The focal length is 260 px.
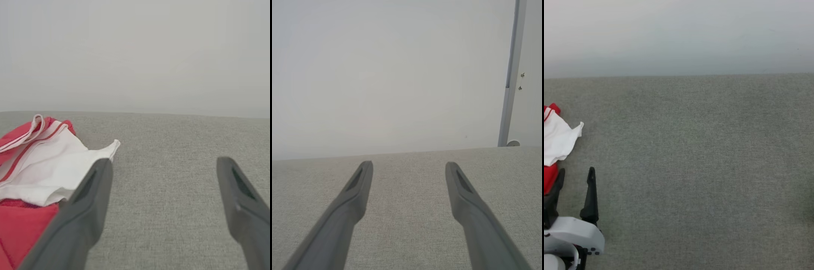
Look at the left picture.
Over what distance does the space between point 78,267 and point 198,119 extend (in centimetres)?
34.5

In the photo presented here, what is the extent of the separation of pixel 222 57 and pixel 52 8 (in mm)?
319

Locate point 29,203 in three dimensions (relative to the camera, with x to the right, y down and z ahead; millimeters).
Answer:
(-79, 52, 212)

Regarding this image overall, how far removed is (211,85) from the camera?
0.518m

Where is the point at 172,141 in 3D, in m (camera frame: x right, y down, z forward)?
(0.049, 0.008, 0.344)

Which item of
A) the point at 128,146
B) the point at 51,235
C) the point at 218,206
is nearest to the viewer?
the point at 51,235

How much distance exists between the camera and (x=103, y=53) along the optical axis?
49.7cm

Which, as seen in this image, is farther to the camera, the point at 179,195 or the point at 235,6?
the point at 235,6

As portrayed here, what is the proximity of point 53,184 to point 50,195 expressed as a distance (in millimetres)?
20

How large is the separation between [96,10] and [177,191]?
35.2 centimetres

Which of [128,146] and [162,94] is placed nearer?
[128,146]

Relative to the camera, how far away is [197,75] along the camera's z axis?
50.8 centimetres

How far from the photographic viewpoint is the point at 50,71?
1.718ft

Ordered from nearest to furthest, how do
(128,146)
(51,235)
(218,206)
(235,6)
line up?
(51,235)
(218,206)
(128,146)
(235,6)

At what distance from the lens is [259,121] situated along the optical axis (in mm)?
384

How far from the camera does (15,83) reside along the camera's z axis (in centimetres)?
54.3

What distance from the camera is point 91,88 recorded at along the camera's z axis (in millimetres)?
536

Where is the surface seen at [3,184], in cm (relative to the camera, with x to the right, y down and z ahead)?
(-10.8, 4.1, 23.2)

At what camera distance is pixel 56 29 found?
47.9cm

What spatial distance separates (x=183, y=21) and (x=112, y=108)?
222 millimetres

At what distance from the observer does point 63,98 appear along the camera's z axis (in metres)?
0.552

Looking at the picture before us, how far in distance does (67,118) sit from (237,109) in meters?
0.345

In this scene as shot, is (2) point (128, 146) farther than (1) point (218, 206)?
Yes
